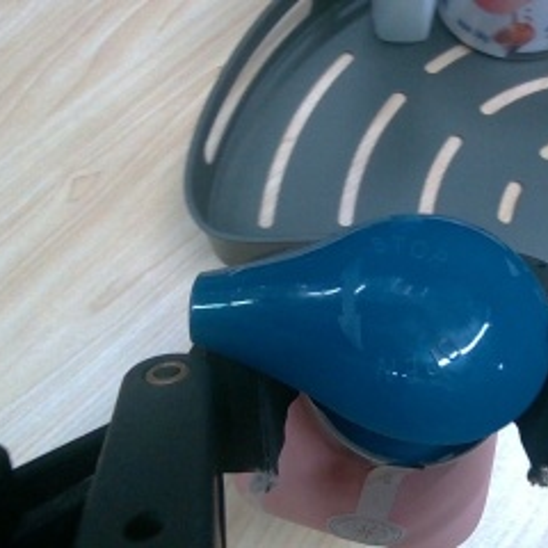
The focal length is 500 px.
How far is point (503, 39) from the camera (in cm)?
27.1
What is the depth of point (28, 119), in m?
0.273
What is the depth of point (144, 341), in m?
0.235
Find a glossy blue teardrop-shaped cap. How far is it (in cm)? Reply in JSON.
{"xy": [391, 318], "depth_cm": 7.6}
